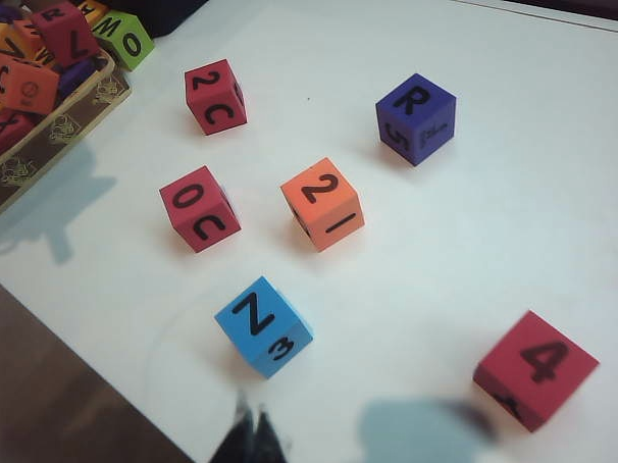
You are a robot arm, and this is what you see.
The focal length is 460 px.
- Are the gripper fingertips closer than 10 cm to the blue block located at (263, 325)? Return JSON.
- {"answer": false}
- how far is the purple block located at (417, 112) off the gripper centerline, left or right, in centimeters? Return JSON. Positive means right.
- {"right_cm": 10.7}
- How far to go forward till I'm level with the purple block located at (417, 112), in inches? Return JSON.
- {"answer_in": 13.8}
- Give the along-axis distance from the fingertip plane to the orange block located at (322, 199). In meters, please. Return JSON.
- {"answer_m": 0.290}
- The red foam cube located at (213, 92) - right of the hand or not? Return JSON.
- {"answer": false}
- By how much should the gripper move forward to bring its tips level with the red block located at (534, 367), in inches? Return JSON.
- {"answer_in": 5.8}
